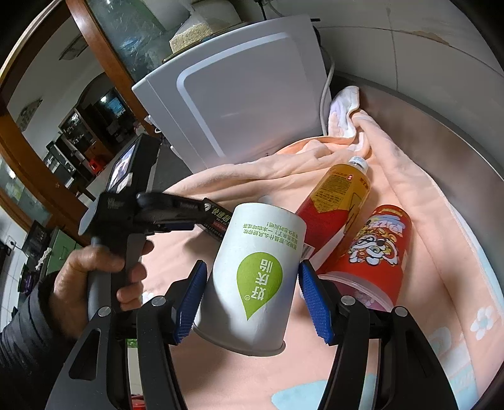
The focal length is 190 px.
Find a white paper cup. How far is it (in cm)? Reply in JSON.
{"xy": [242, 315], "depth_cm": 8.8}
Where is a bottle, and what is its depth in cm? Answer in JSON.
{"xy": [329, 209], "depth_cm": 18.9}
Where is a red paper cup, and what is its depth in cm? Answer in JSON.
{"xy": [371, 268], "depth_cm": 12.7}
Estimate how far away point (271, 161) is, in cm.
30.9
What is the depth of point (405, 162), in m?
0.210
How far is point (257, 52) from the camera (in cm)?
20.8
